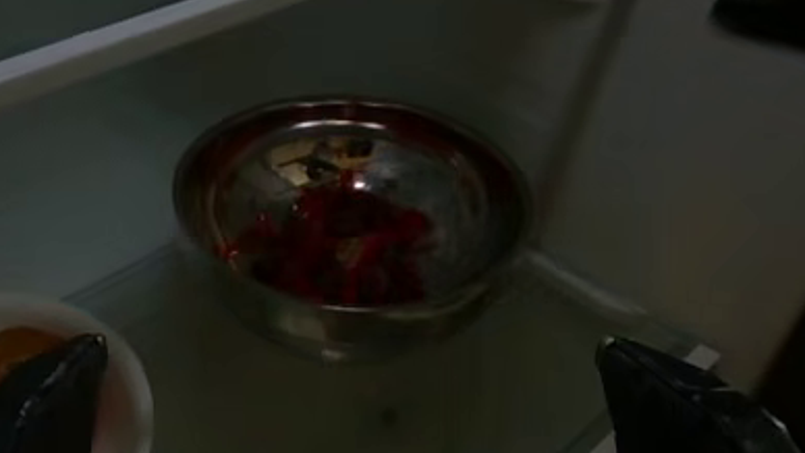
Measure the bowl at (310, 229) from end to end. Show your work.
Actual size ≈ 17.0 cm
Edge pixels: (181, 229), (528, 229)
Size in pixels = 528 - 181 = 347 px
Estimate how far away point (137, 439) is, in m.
0.350
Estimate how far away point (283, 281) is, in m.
0.451
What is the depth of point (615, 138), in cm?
44.6
